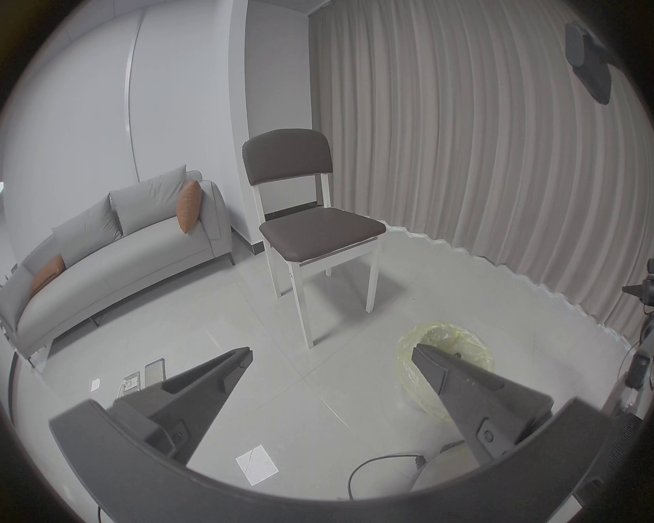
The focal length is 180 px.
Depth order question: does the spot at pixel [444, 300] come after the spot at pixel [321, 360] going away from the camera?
Yes
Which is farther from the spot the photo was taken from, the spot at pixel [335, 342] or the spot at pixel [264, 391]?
The spot at pixel [335, 342]
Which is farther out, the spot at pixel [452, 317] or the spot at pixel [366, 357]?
The spot at pixel [452, 317]
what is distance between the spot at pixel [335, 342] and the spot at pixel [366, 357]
14.1 centimetres
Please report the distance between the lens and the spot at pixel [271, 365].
61.3 centimetres
